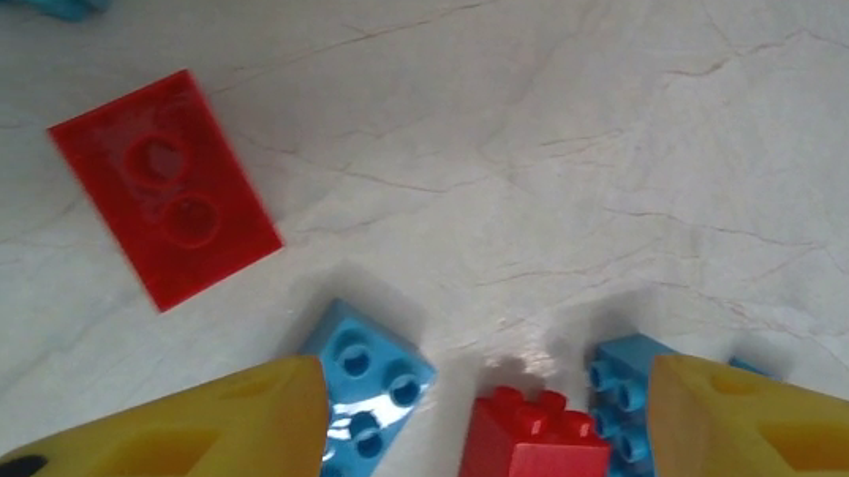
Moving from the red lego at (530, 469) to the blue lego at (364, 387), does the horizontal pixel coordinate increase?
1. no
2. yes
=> 1
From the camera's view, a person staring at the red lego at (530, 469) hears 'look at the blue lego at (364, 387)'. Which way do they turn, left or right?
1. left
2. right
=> 1
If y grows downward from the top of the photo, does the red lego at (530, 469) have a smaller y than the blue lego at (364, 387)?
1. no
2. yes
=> 1
